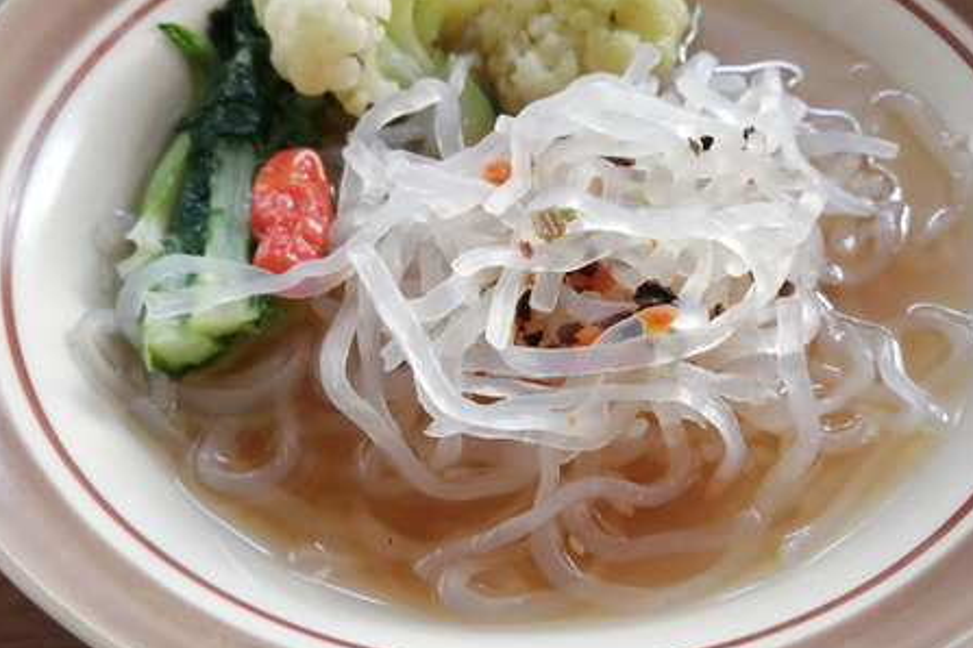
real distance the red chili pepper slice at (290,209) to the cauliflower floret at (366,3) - 4 cm.
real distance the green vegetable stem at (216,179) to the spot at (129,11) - 4 cm.
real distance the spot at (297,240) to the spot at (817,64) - 11 cm.
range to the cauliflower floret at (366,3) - 33 cm.
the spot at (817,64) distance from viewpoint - 35 cm.
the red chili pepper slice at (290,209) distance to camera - 32 cm.
